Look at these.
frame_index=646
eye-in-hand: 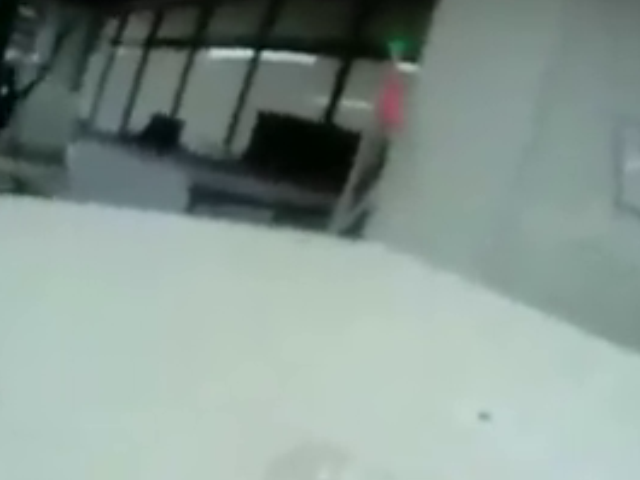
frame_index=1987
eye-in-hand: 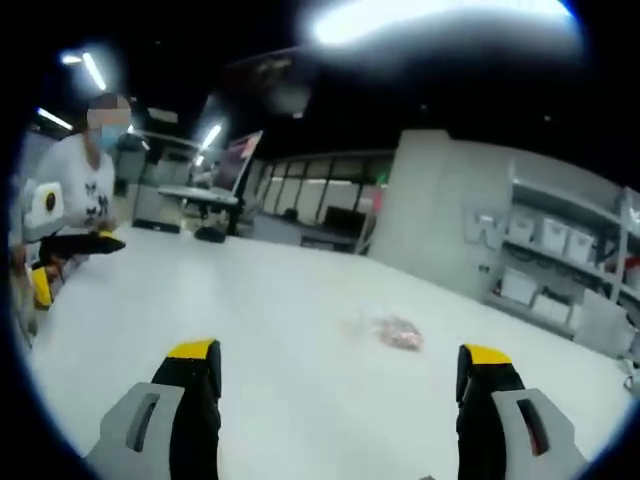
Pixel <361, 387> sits 0.18 metres from the camera.
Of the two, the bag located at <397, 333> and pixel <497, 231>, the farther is pixel <497, 231>.
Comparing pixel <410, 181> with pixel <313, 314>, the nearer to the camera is pixel <313, 314>.
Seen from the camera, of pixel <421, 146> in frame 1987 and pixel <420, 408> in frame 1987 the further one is pixel <421, 146> in frame 1987.
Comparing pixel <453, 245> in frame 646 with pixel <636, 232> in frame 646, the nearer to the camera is pixel <636, 232> in frame 646.
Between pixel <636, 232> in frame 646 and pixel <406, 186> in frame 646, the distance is 1.26 metres.
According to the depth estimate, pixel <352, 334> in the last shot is 0.29 metres from the camera.
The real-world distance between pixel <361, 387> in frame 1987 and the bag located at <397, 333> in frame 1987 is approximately 0.13 metres.
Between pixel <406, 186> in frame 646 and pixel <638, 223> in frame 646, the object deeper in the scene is pixel <406, 186> in frame 646.
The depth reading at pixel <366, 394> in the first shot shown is 0.28 metres.
